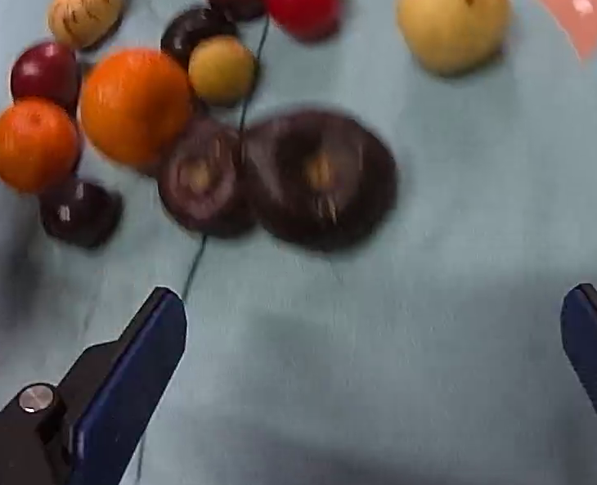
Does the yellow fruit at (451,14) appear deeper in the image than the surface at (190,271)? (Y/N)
N.
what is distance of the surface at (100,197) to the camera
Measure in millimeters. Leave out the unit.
190
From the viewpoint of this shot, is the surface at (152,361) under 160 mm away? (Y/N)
Y.
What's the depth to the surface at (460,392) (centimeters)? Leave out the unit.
13.2
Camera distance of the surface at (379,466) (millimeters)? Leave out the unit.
134
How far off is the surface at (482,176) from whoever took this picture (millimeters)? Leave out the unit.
148
